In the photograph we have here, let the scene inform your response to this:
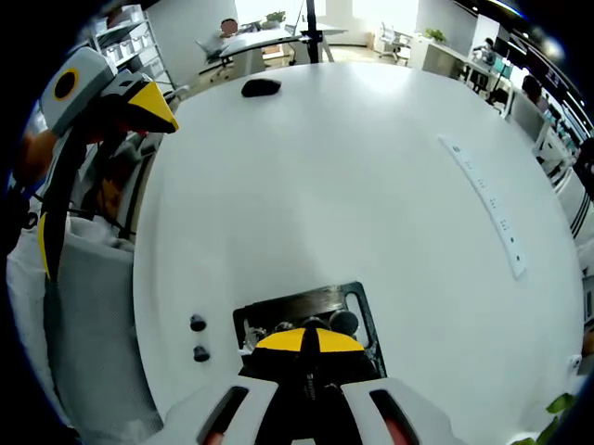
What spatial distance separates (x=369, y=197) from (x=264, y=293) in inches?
6.66

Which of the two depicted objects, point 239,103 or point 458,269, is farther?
point 239,103

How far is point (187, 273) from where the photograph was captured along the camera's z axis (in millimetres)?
207

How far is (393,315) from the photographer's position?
0.585ft

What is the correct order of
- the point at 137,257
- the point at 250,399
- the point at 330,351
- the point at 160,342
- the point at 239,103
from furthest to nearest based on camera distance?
the point at 239,103 → the point at 137,257 → the point at 160,342 → the point at 330,351 → the point at 250,399

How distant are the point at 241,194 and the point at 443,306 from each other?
28.7 centimetres

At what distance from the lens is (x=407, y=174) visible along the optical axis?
0.25 meters

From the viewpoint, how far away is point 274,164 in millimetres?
264

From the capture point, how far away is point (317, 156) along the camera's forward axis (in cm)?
26.6

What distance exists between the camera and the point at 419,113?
0.32 m

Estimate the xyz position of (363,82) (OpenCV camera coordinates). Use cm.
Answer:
(14.6, -39.8, 37.7)

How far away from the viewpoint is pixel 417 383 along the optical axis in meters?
0.14

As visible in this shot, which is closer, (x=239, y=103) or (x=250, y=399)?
(x=250, y=399)

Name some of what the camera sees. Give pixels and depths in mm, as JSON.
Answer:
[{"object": "vise", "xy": [277, 304], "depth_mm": 150}]

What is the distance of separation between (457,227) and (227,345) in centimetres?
31.8

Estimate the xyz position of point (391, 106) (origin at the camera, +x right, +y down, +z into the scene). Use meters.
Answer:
(0.180, -0.279, 0.325)

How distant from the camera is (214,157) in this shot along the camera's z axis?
0.28 m

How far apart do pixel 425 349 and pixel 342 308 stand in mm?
122
